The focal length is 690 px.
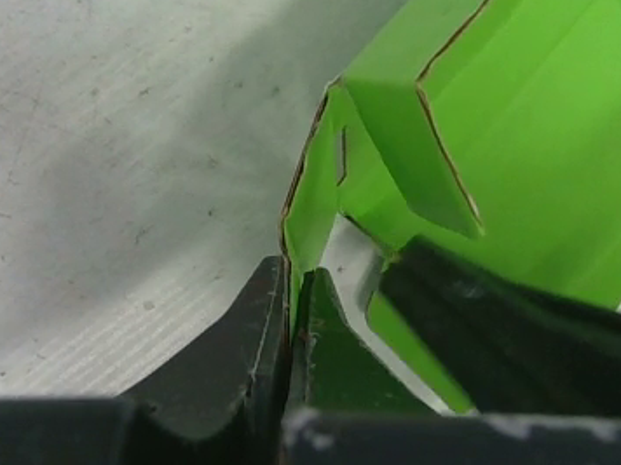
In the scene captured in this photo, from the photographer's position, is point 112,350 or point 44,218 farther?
point 112,350

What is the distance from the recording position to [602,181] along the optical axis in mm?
238

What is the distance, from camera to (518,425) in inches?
1.30

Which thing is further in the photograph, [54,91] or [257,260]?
[257,260]

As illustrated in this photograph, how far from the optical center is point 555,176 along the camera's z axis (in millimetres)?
226

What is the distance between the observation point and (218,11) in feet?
0.514

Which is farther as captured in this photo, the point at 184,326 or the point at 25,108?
the point at 184,326

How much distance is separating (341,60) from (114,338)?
9.2 centimetres

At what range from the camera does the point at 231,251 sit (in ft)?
0.597

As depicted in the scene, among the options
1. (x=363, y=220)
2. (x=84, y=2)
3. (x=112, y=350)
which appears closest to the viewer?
(x=84, y=2)

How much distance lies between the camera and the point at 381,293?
0.668 feet

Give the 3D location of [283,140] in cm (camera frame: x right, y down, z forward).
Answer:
(-0.7, -2.4, 17.8)

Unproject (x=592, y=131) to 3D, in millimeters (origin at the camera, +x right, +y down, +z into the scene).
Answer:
(96, -35, 231)

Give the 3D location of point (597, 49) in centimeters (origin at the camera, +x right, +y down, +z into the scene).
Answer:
(9.6, -6.1, 22.5)

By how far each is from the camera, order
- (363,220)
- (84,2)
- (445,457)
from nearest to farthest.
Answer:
(445,457) → (84,2) → (363,220)

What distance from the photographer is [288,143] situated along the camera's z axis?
0.589 feet

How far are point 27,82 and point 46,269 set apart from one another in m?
0.043

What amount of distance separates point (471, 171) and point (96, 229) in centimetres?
11.2

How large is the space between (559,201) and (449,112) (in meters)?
0.058

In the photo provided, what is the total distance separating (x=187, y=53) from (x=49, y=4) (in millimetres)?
32

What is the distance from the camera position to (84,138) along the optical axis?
15.2 cm

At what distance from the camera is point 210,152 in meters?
0.169

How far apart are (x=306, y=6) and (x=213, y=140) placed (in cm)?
4.0
